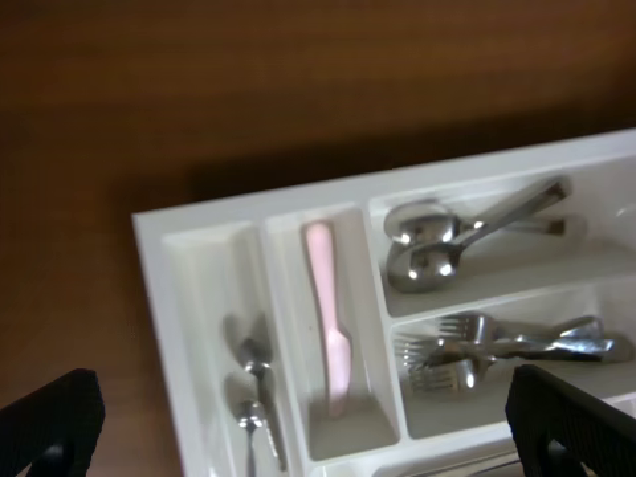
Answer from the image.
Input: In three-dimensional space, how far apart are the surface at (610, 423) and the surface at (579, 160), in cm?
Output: 35.3cm
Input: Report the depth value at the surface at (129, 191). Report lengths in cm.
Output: 37.6cm
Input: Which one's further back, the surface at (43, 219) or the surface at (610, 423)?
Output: the surface at (43, 219)
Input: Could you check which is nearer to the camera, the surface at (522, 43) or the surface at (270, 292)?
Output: the surface at (270, 292)
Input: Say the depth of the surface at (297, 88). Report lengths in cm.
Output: 38.8cm
